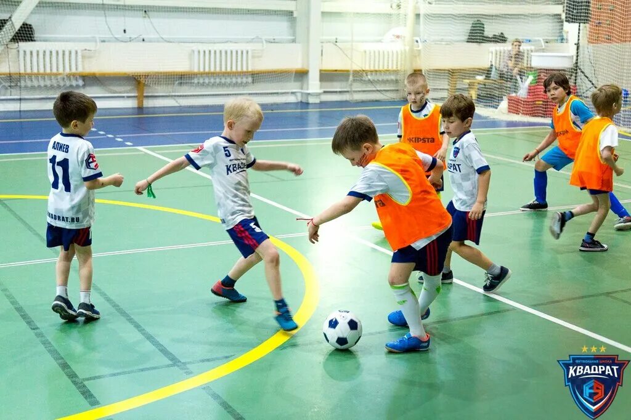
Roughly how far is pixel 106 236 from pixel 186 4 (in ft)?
44.1

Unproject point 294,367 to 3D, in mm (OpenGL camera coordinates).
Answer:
(-129, -959, -4418)

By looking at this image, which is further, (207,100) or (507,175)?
(207,100)

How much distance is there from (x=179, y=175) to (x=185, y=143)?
3111 millimetres

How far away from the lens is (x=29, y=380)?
4.18m

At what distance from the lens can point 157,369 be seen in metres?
4.38

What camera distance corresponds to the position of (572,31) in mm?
24141

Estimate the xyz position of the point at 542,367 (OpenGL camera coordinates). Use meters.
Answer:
(1.38, -0.96, -4.44)

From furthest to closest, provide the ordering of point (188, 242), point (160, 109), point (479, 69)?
point (479, 69) > point (160, 109) > point (188, 242)

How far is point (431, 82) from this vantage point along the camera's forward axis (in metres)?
23.0

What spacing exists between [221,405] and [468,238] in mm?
2571

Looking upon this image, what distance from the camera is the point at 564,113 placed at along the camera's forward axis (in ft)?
27.0

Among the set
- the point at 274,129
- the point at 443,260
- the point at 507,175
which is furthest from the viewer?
the point at 274,129

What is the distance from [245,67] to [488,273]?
51.4ft

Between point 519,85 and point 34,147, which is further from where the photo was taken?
point 519,85

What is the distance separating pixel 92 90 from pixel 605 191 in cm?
1506

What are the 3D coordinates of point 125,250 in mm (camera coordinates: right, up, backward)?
(-1779, -383, -6812)

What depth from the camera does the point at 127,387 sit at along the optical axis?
412 centimetres

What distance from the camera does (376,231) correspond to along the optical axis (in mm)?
7742

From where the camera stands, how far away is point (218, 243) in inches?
281

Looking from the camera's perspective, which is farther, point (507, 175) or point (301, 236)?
point (507, 175)

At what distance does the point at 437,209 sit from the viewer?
14.8 ft

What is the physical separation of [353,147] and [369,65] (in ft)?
59.7
